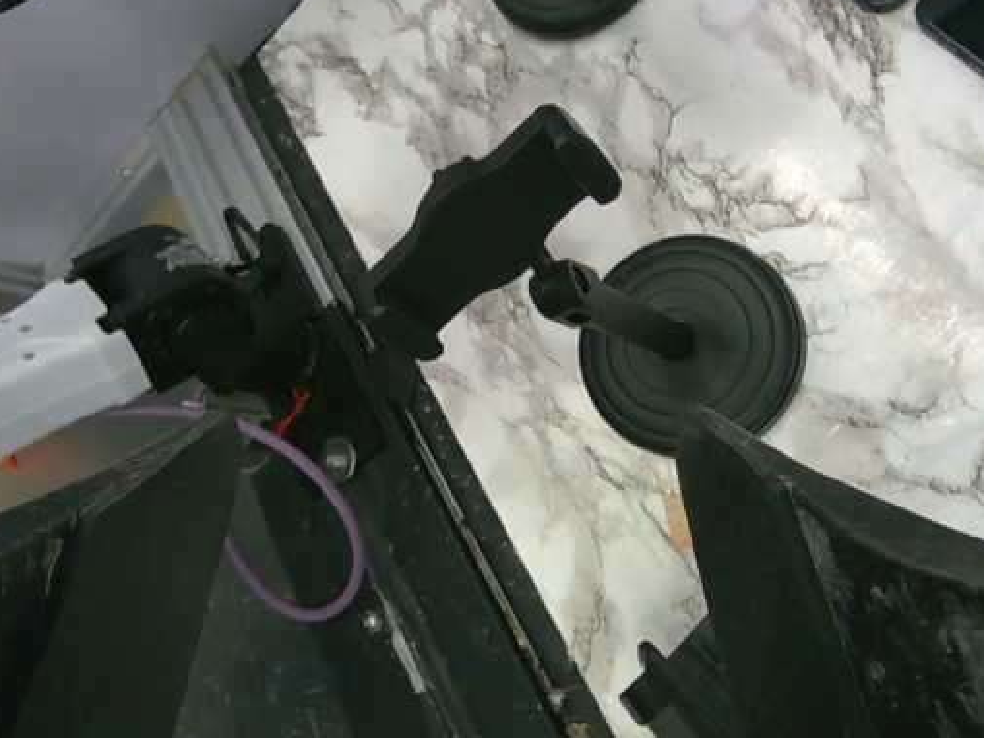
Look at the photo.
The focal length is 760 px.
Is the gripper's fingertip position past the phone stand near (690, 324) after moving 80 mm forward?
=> No.
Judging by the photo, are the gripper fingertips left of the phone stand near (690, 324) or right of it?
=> Left.
